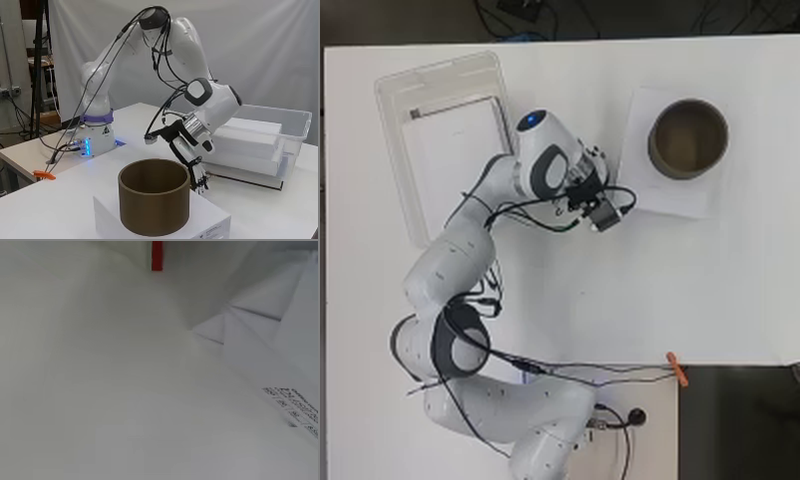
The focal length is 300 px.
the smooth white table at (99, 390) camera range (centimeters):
18
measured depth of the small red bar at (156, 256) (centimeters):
18
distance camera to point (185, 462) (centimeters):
19
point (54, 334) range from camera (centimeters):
18
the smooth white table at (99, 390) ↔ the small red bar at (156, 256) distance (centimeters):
9
